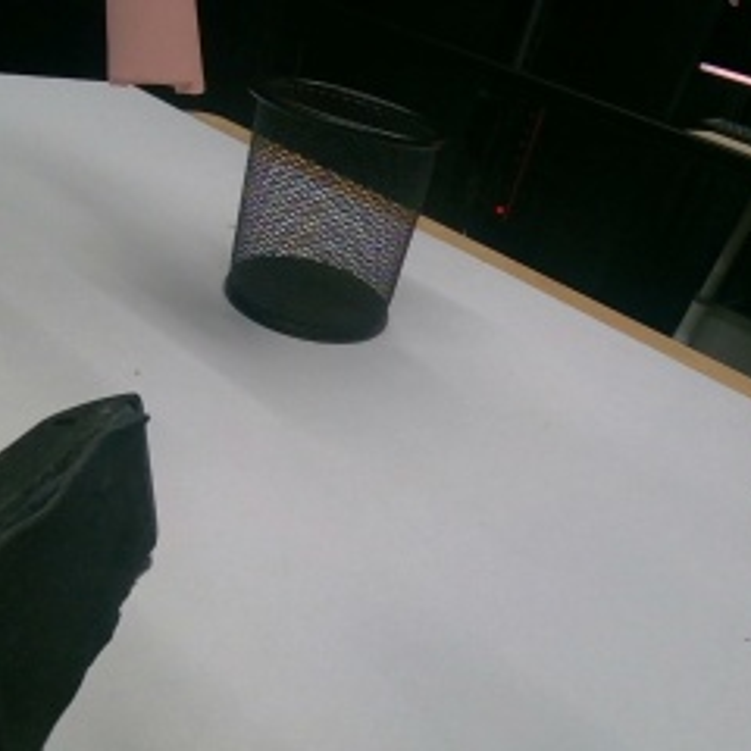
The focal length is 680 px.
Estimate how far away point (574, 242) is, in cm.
182.2
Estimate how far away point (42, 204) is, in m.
0.35
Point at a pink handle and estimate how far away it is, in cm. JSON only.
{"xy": [154, 42], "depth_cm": 21.7}
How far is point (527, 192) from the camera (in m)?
1.89
